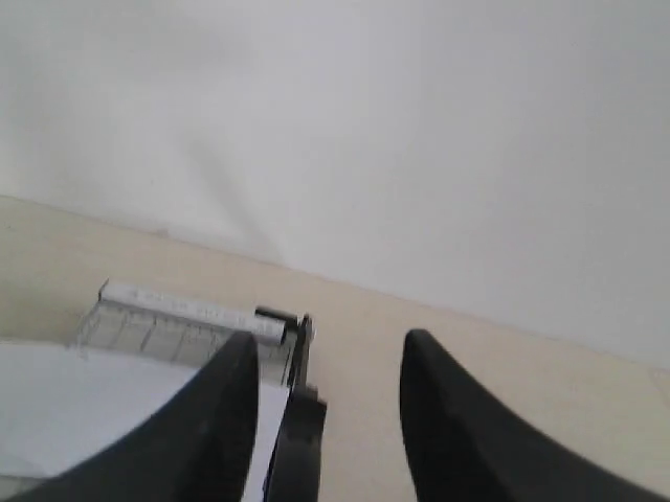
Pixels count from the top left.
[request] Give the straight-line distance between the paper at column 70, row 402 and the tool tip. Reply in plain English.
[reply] 12.8 in away.
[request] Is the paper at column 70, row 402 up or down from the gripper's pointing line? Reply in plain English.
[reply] It's down.
